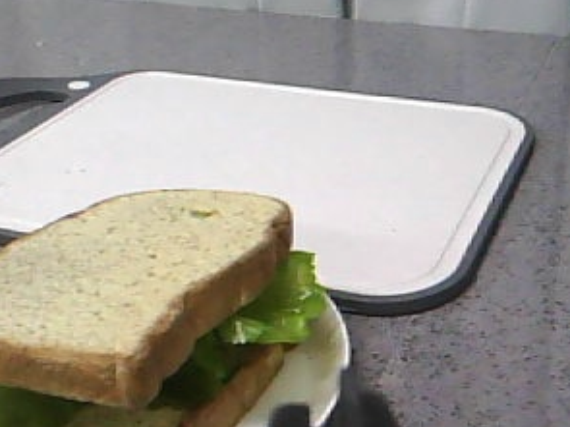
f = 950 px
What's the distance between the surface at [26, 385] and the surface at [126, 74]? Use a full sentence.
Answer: The surface at [26, 385] and the surface at [126, 74] sit about 43.3 cm from each other.
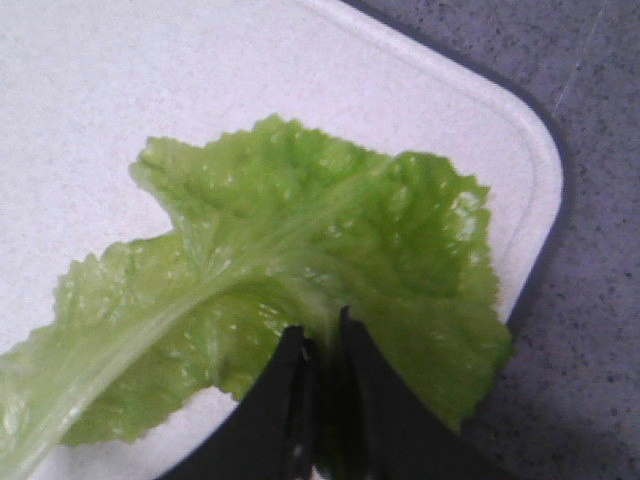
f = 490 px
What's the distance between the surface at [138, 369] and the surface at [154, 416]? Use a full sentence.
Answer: The surface at [138, 369] and the surface at [154, 416] sit about 1.6 cm from each other.
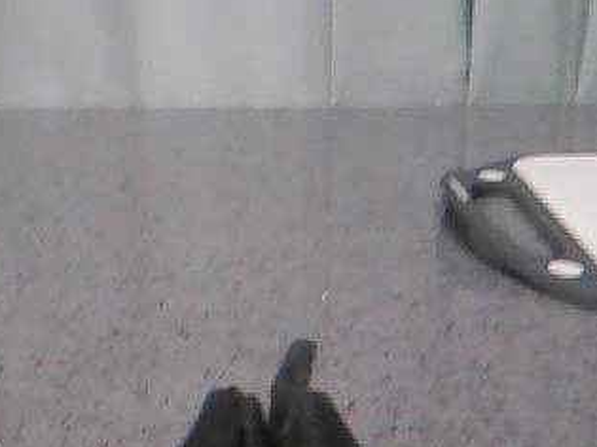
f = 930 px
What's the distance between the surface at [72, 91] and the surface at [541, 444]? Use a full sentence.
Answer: The surface at [72, 91] and the surface at [541, 444] sit about 57.3 cm from each other.
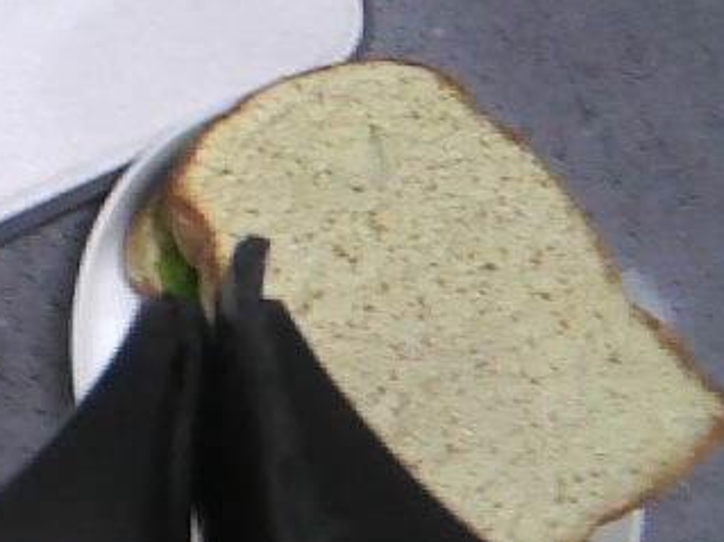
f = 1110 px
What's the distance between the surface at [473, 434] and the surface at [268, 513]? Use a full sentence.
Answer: The surface at [473, 434] and the surface at [268, 513] sit about 21.0 cm from each other.
